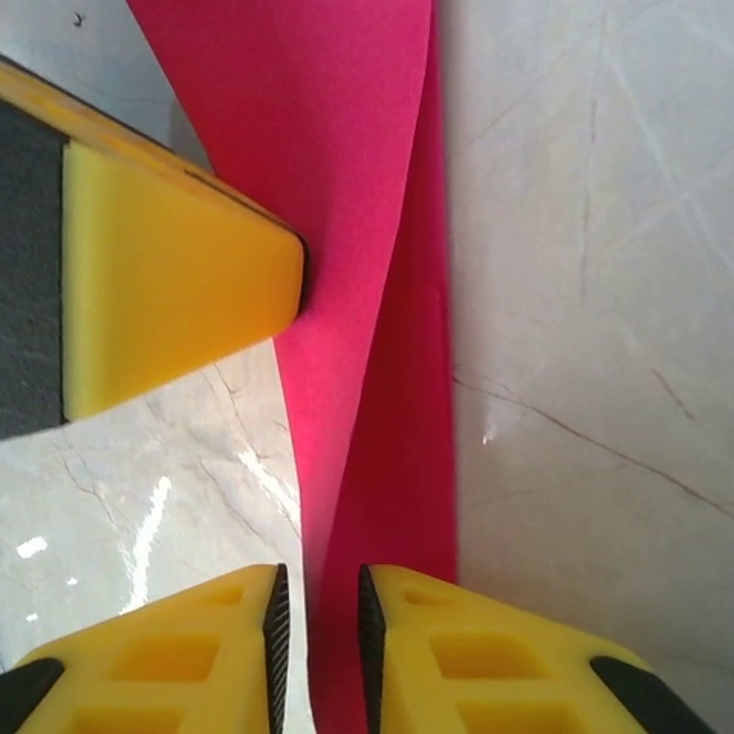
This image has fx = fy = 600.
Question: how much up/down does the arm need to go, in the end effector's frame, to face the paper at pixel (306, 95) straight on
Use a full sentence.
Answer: In the wrist camera image, the vertical offset of the paper at pixel (306, 95) from the gripper's pointing line is 2.7 inches up.

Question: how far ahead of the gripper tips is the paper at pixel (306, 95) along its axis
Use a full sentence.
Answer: In the gripper's forward direction, the gap from the tips to the paper at pixel (306, 95) measures 1.4 inches.

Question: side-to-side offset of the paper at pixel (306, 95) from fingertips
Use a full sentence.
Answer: For the fingers to line up with the paper at pixel (306, 95), the hand should shift 0.1 inches left.

